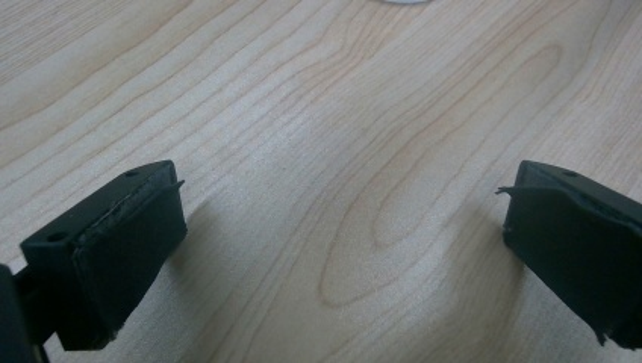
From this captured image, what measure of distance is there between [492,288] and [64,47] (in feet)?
0.54

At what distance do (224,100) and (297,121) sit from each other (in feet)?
0.09

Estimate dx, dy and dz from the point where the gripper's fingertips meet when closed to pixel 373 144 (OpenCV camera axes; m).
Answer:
(0.012, -0.007, -0.002)

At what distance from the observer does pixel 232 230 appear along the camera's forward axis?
95 mm

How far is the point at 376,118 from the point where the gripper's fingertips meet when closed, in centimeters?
2.1

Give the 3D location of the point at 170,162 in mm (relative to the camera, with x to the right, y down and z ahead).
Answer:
(-37, -5, 81)

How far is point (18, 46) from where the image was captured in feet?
0.39

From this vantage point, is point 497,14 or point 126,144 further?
point 497,14

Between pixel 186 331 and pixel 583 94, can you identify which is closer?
pixel 186 331

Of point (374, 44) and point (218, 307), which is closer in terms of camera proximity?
point (218, 307)

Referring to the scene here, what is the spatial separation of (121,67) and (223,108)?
0.138 ft

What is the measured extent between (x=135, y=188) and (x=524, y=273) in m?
0.10

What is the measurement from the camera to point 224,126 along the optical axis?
108 mm

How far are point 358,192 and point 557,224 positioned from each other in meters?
0.05

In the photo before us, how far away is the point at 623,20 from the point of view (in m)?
0.13

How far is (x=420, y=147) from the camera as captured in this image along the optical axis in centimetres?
10.5

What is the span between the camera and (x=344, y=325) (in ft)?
0.28

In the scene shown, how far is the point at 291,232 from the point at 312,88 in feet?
0.17

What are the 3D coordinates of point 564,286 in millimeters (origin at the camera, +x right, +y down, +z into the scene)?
(53, 23, 71)

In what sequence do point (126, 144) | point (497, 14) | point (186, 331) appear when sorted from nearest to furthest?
point (186, 331) → point (126, 144) → point (497, 14)

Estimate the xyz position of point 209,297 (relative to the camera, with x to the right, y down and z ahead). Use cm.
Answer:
(-3.0, 3.1, 8.8)

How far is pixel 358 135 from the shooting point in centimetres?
10.7

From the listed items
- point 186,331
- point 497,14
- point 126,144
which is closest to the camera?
point 186,331

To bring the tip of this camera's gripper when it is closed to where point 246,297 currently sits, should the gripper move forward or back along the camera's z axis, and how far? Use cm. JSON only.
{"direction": "back", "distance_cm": 2.0}

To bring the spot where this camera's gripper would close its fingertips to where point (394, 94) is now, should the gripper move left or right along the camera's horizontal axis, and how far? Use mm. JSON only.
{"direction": "right", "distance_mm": 20}

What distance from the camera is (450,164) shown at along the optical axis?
0.10 m

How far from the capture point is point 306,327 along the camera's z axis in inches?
3.35
